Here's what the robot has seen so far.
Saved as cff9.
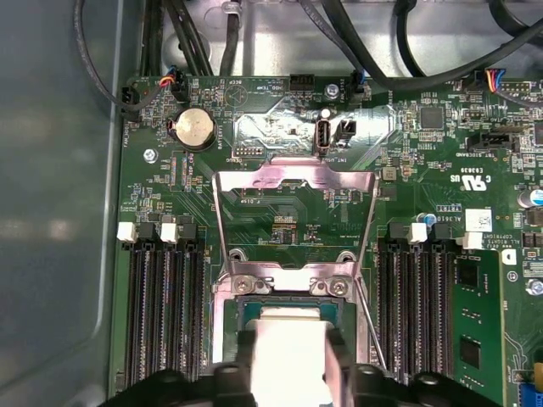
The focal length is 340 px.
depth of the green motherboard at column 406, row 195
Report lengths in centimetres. about 17.1 cm
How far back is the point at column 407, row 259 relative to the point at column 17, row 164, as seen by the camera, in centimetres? about 5.2 cm
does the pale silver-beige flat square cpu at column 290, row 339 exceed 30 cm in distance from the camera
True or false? false
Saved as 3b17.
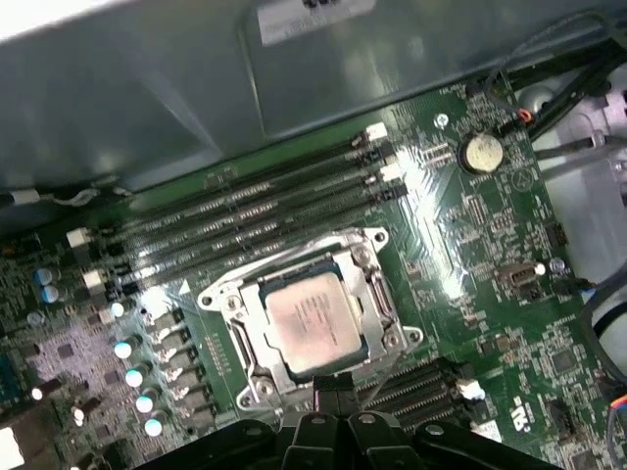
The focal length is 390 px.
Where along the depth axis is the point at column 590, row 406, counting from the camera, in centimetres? about 21.4 cm
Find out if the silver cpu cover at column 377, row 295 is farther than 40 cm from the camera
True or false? false
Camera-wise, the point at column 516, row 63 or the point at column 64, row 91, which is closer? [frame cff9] the point at column 64, row 91
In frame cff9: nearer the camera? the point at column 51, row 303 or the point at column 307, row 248 the point at column 51, row 303
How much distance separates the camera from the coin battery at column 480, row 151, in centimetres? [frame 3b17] about 20.1 cm
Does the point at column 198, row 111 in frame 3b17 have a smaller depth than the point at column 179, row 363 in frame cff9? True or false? true
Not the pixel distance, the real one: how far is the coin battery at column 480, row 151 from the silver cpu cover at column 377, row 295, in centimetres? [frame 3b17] about 9.2 cm
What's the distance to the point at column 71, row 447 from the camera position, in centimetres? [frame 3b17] about 19.4 cm
